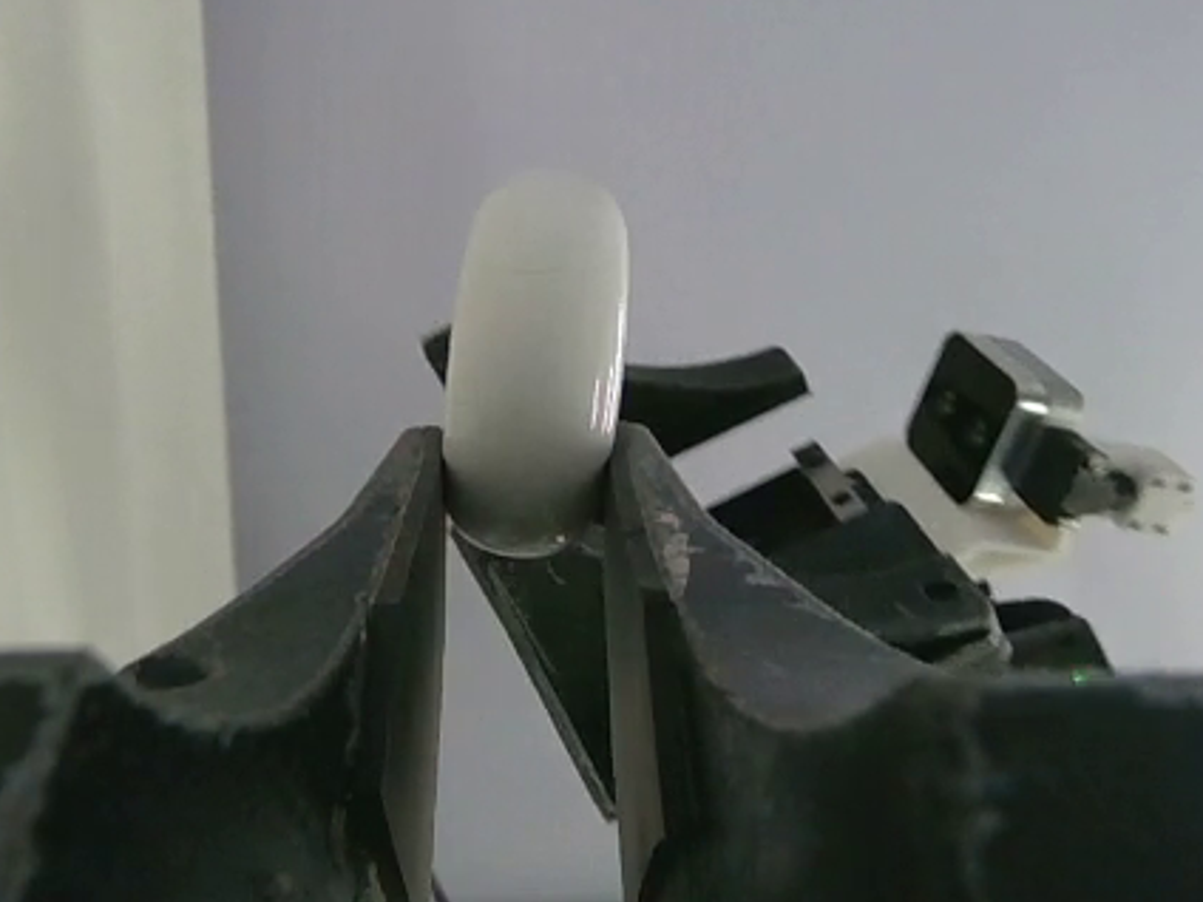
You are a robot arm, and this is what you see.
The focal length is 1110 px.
Q1. Give me the width of the white disc seen at (540,299), please. Answer in centimetres. Roughly is fine.
A1. 2

Q2. Give me the longest visible dimension of the white disc seen at (540,299). Answer in centimetres. Roughly is fine.
A2. 5

Q3. I want to know how far the white disc seen at (540,299) is from the camera. Answer in centimetres. Roughly is fine.
A3. 13

